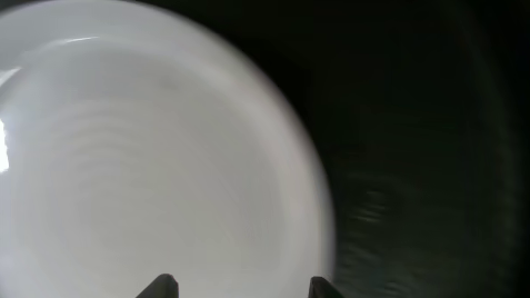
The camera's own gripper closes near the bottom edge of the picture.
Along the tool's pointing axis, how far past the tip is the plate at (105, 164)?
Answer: 7.7 cm
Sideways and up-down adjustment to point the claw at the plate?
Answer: left 6.2 cm, up 0.2 cm
